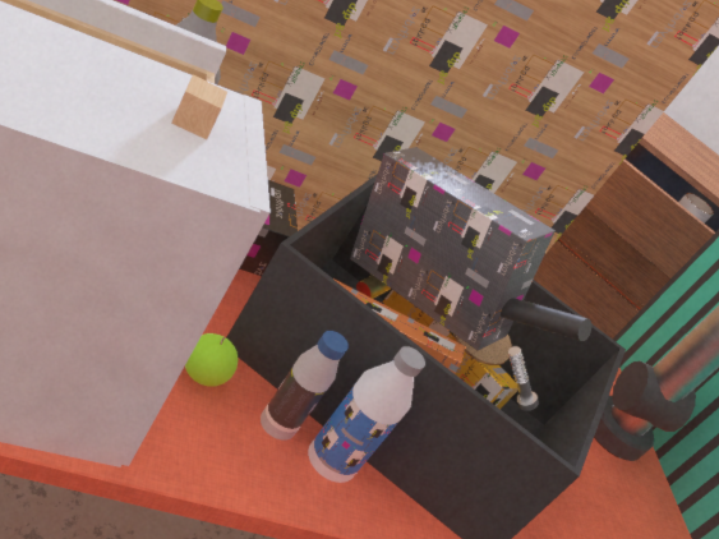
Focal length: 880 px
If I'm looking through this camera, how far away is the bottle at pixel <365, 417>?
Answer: Around 920 millimetres
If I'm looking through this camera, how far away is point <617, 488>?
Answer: Around 1233 millimetres
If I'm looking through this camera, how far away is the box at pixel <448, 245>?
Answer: Around 1008 millimetres
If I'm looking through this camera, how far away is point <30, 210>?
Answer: Around 643 millimetres
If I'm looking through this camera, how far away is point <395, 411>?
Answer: Around 914 millimetres
